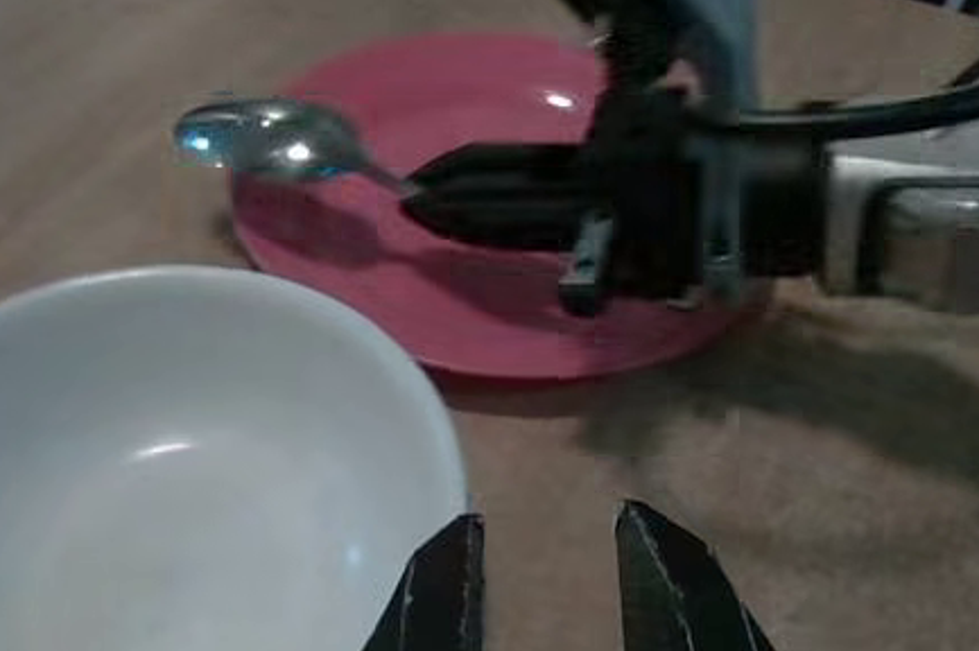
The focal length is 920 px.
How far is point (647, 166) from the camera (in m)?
0.264
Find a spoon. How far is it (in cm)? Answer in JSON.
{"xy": [281, 139], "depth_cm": 31.3}
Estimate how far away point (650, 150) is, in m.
0.264
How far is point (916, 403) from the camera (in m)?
0.324
